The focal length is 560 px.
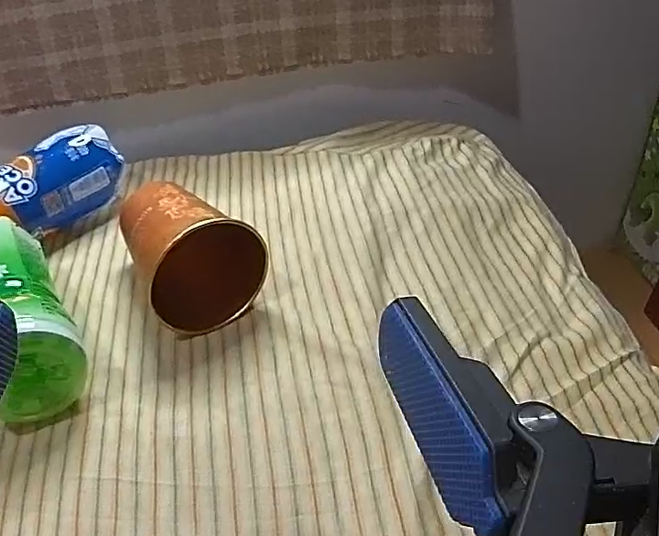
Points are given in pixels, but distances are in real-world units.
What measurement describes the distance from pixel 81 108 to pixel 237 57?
0.451 ft

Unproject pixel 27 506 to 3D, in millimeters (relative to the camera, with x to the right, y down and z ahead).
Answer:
(-134, 122, 226)

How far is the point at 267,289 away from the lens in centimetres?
34.6

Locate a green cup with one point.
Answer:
[27,322]

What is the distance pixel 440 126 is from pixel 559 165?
8.95 inches

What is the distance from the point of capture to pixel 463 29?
462 millimetres

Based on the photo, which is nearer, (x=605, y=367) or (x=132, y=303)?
(x=605, y=367)

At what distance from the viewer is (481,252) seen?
373mm

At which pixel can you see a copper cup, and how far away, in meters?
(197, 257), 0.326 meters

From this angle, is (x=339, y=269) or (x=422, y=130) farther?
(x=422, y=130)

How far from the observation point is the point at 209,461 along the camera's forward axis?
0.258 meters

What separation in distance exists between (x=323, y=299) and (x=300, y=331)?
2.9 centimetres

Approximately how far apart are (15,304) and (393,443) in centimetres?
19.4

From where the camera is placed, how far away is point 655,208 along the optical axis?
66.2cm

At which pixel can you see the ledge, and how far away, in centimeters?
(119, 5), 36.8 centimeters

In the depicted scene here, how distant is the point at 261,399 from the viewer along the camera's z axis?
0.943 ft

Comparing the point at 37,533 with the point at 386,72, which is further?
the point at 386,72

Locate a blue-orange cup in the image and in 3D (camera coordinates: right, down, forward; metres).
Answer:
(46, 188), at (-0.187, -0.049, 0.338)

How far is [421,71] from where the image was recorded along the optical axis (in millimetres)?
493

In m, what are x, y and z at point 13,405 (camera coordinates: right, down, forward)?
(-0.150, 0.075, 0.243)

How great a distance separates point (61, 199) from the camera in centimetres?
34.8
